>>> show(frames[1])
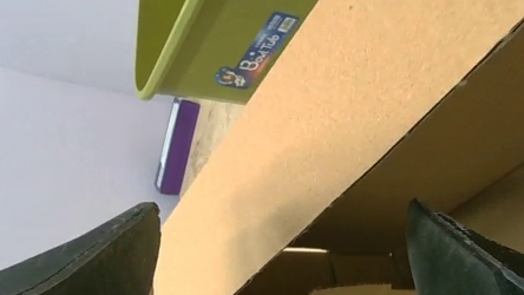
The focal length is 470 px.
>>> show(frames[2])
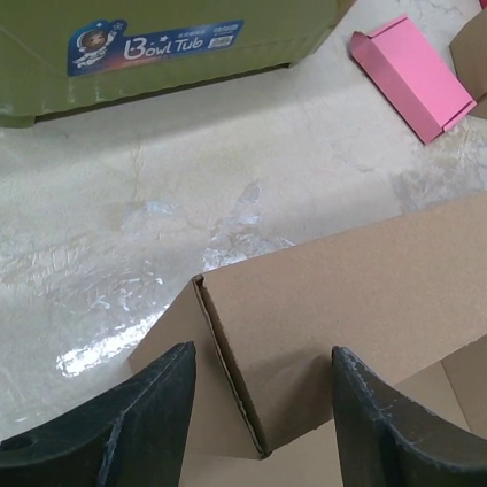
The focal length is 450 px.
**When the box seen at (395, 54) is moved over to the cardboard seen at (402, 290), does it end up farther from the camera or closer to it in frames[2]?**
closer

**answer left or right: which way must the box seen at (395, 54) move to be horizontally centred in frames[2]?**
left

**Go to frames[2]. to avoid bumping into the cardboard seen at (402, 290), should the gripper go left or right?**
left

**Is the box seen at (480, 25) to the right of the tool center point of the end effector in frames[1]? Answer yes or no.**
Yes.

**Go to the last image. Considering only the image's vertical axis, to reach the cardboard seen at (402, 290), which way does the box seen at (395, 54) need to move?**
down

